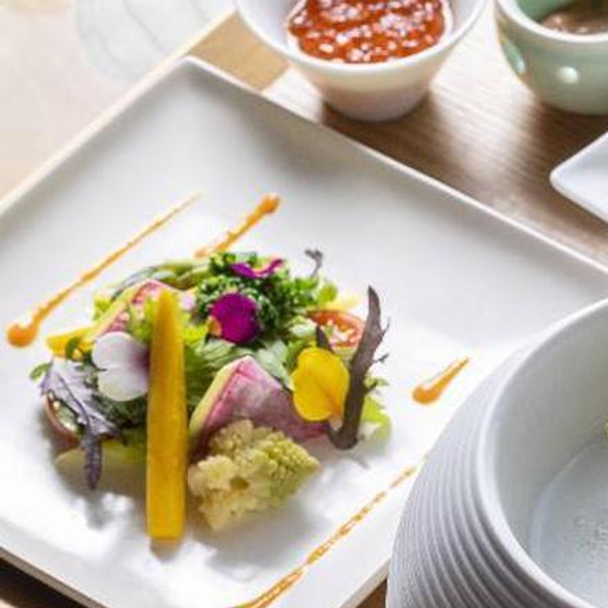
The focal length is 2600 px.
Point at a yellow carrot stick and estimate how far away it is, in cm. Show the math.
Position in the image: (167, 423)
Edges: (165, 536), (167, 290)
Apparent size = √((167 - 165)² + (536 - 290)²) = 246 px
Physical size ≈ 6.2 cm
Depth = focal length × physical size / apparent size = 2600 × 6.2 / 246 = 65.5 cm
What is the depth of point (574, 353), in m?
0.52
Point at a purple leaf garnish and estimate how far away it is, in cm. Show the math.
Position in the image: (83, 411)
Edges: (60, 359), (100, 480)
Apparent size = √((100 - 60)² + (480 - 359)²) = 127 px
Physical size ≈ 3.3 cm
Depth = focal length × physical size / apparent size = 2600 × 3.3 / 127 = 67.6 cm
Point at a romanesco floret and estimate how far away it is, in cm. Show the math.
Position in the image: (248, 471)
Edges: (192, 495), (304, 449)
Apparent size = √((304 - 192)² + (495 - 449)²) = 121 px
Physical size ≈ 3.0 cm
Depth = focal length × physical size / apparent size = 2600 × 3.0 / 121 = 64.5 cm
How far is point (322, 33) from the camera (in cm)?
76.2
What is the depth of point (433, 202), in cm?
72.3
